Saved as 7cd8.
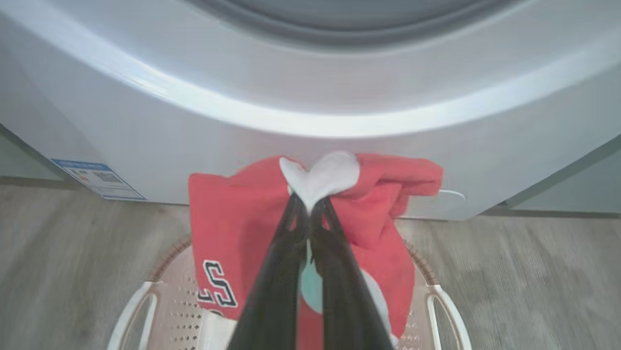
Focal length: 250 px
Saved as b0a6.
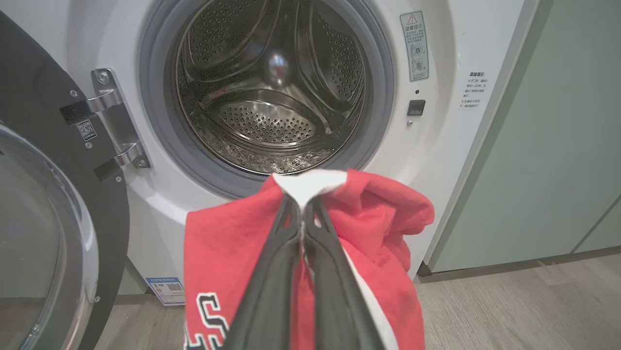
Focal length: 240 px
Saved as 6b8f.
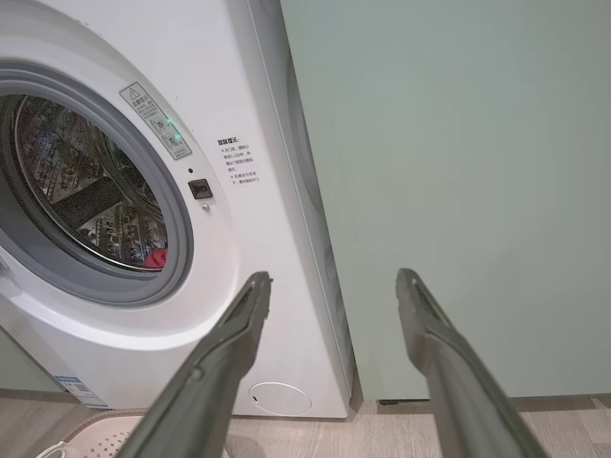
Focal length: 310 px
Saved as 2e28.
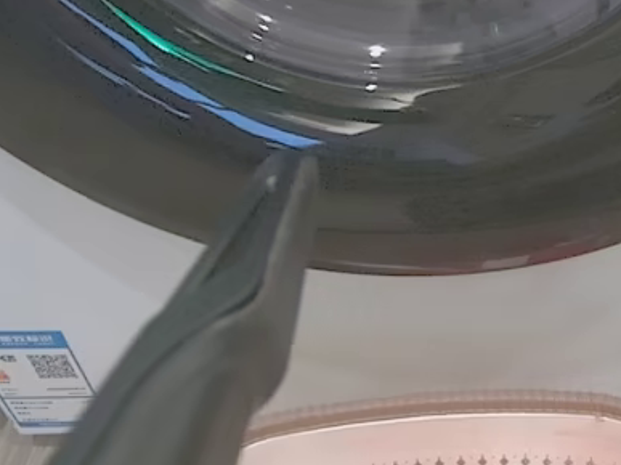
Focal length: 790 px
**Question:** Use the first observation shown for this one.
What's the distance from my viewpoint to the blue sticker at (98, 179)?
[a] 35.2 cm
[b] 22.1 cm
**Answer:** [a]

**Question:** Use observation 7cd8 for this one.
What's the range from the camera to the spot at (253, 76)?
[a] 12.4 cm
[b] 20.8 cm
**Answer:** [b]

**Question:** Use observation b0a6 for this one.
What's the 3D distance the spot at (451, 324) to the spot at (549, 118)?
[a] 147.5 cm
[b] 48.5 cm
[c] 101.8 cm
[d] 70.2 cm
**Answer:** [b]

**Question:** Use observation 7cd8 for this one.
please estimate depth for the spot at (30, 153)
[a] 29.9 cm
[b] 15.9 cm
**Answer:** [a]

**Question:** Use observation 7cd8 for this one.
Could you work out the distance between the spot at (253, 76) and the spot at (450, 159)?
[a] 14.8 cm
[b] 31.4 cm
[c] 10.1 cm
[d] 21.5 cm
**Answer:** [d]

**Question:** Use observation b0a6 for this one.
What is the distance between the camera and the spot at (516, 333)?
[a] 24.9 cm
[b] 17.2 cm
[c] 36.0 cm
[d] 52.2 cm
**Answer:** [d]

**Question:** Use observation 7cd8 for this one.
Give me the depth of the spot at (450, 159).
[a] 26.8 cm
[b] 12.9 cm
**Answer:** [a]

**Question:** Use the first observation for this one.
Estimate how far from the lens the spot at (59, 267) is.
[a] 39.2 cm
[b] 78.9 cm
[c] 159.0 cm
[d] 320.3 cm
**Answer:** [a]

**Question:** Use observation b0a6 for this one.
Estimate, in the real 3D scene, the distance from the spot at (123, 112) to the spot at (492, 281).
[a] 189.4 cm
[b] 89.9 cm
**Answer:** [b]

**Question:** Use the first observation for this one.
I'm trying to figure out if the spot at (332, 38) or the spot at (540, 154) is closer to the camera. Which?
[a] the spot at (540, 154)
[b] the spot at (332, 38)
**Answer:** [b]

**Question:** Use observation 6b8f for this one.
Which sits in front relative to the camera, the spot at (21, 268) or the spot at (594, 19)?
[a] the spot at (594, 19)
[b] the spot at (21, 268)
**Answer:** [a]

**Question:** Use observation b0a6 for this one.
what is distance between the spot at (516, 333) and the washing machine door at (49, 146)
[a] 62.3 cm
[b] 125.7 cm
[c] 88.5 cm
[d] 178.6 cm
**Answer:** [c]

